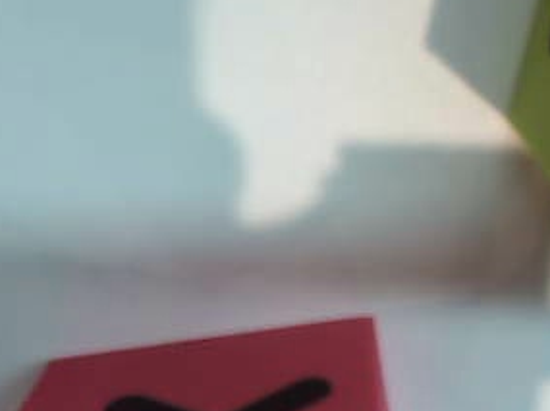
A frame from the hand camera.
real distance the surface at [323, 22] to the surface at [460, 53]	18 millimeters.
the surface at [440, 178] distance from viewpoint	121 millimeters.
camera range to the surface at [269, 24]	116 millimeters.
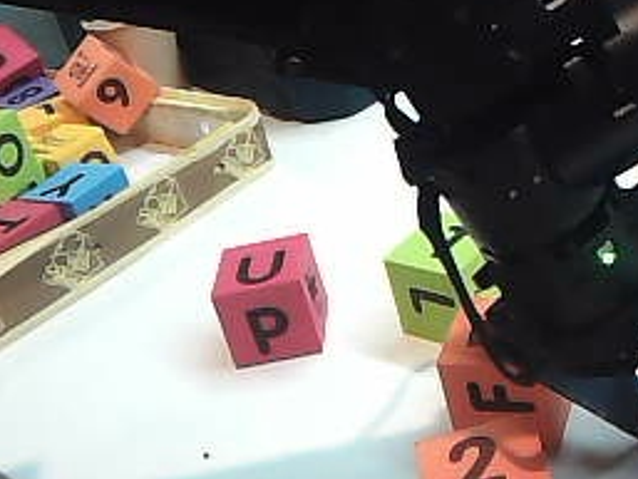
real distance the surface at [239, 447] to the surface at [135, 433]	67 millimeters.
the surface at [517, 306] distance from viewpoint	421 millimeters.
camera range to the surface at [135, 433]	623 millimeters.
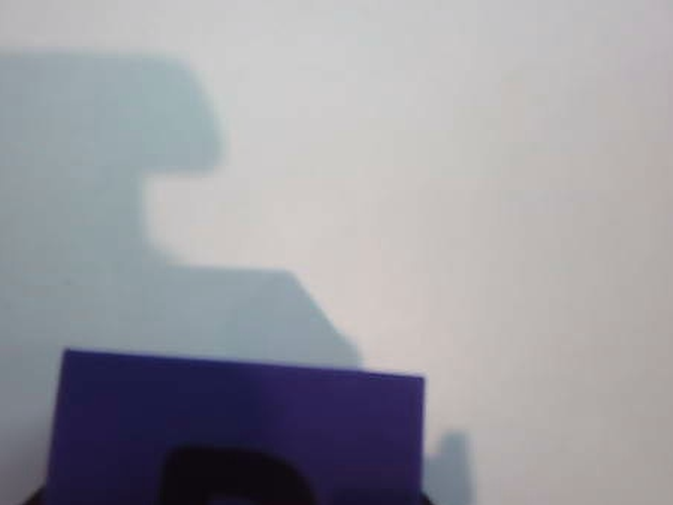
real distance the surface at [630, 178] to the surface at [429, 85]	57 millimeters.
the surface at [8, 44] distance from viewpoint	155 millimeters.
camera range to the surface at [412, 324]	168 millimeters.
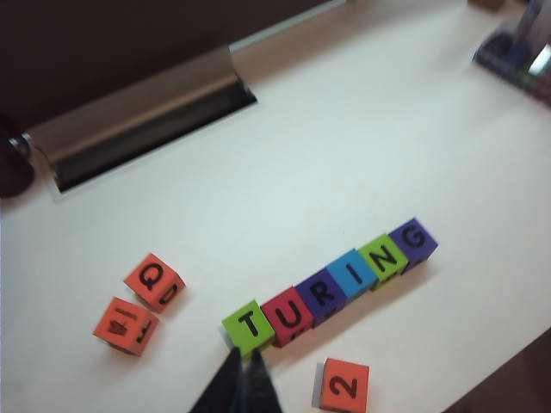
real distance the surface at [428, 273] to the surface at [444, 294]	36 millimeters.
the surface at [531, 388] distance from viewpoint	491 millimeters.
camera range to the surface at [65, 111]	657 millimeters.
